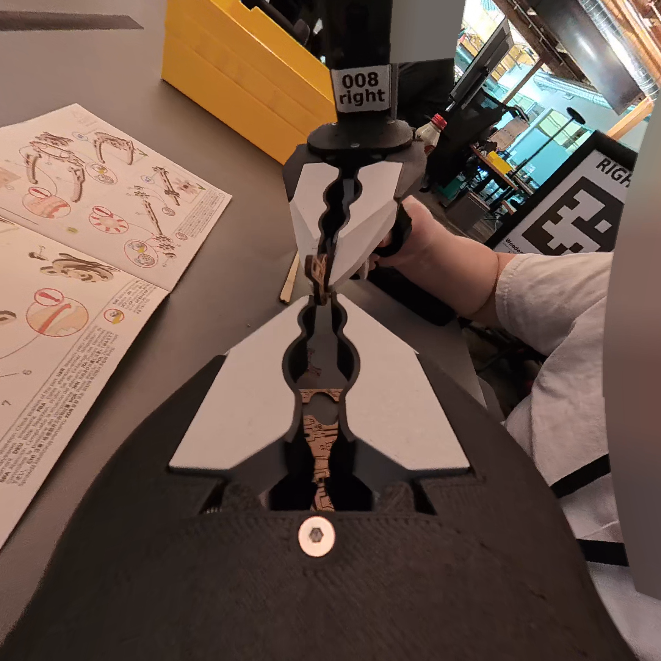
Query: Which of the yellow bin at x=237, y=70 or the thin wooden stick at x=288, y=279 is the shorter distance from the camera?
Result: The thin wooden stick
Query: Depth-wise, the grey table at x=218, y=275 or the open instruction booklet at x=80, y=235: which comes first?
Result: The open instruction booklet
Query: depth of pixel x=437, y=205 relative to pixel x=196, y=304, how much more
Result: 4.036 m
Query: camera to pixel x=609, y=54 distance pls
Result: 4.414 m
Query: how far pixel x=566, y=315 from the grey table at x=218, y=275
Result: 0.364 m
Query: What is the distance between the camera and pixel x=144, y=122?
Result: 0.299 m
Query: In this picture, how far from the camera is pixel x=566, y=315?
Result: 0.340 m
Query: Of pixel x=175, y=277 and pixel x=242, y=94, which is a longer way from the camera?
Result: Pixel x=242, y=94
